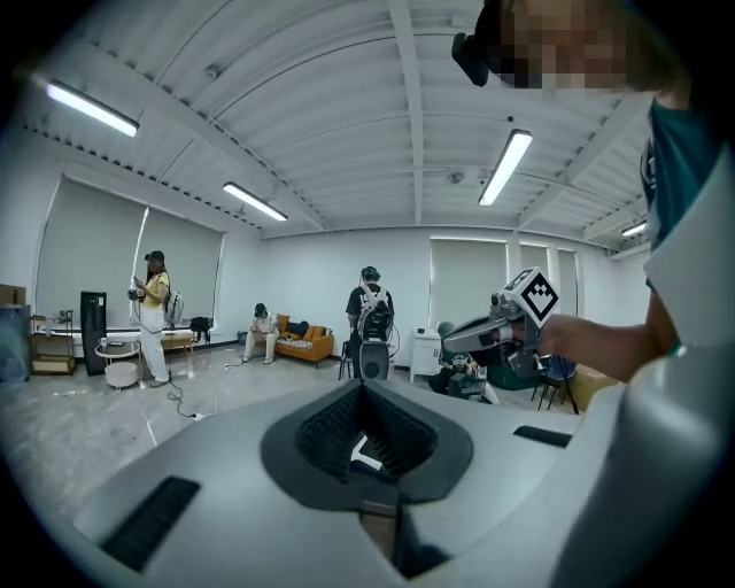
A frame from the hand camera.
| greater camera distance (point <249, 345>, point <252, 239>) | point <252, 239> |
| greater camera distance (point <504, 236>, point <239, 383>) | point <504, 236> |
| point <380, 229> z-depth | 356cm |
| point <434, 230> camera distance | 331cm |
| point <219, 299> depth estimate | 332cm |
